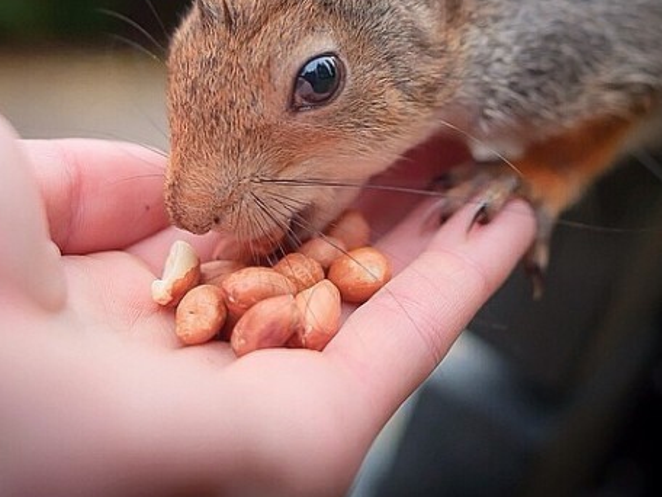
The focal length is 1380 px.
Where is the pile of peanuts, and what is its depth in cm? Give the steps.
Position in the image: (272, 291)
Opposite edges: (158, 302), (388, 268)
Span in pixels = √((388 − 158)² + (302 − 268)²) = 232 px
True span ≈ 5.3 cm
Distance = focal length × true span / span in pixels = 1380 × 5.3 / 232 = 31.5 cm
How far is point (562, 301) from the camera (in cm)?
43.6
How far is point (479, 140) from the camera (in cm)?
36.8
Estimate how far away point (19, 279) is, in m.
0.26
